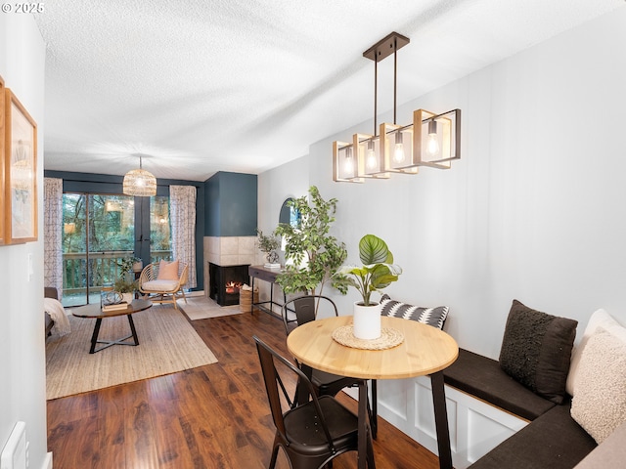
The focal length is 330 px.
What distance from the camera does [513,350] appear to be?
1813mm

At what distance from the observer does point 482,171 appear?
2230 mm

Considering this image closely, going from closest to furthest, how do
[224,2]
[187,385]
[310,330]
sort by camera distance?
[224,2], [310,330], [187,385]

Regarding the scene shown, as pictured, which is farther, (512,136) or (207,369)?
(207,369)

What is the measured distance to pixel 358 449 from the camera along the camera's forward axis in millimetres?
1459

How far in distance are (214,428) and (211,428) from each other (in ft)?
0.07

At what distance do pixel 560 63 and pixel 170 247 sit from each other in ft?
22.3

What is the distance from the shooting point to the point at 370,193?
3219 mm

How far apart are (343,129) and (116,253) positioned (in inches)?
208

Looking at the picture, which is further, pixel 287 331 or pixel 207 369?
pixel 207 369

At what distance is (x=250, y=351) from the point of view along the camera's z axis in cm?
392

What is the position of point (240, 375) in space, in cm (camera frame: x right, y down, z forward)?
(-72, 139, 326)

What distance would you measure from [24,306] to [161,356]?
2.50 metres

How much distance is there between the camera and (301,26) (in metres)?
1.75

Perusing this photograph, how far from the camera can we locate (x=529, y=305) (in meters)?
1.97

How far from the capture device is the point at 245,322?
5.09 meters

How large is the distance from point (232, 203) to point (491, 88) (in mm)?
4920

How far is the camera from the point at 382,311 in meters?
2.65

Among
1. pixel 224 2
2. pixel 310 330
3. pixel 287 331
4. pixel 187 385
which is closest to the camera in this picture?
pixel 224 2

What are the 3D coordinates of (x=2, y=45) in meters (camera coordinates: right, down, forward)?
(-1.13, -0.69, 1.21)

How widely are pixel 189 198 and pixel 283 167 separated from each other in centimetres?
254

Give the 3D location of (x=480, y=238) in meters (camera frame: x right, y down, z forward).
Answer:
(1.13, 0.03, 2.23)

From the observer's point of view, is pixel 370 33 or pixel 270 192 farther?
pixel 270 192
